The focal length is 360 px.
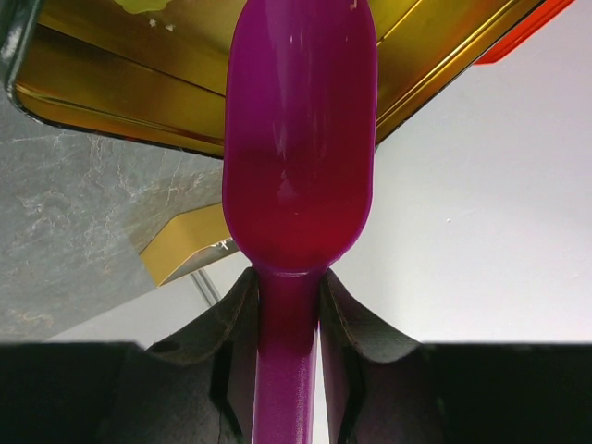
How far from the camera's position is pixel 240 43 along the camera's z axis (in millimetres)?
113

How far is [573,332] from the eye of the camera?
49.4 centimetres

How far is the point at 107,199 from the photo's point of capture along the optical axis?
0.972 ft

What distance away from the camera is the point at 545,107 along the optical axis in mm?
448

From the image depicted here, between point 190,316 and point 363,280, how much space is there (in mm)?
432

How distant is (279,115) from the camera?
112mm

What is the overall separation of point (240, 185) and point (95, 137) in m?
0.148

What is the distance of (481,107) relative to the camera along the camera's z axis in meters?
0.487

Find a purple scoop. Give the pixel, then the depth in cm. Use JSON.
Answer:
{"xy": [298, 139], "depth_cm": 11.4}

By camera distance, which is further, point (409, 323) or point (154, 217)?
point (409, 323)

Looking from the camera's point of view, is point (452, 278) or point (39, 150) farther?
point (452, 278)

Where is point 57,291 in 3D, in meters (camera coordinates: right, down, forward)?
(-0.283, 0.082, 0.428)

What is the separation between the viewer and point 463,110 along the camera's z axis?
19.64 inches

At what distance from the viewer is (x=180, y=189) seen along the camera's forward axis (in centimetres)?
36.8

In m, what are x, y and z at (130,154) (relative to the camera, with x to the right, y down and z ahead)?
(-0.117, -0.049, 0.257)

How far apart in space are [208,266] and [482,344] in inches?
35.45

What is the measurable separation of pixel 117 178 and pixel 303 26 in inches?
8.64

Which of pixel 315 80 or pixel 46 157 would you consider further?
pixel 46 157
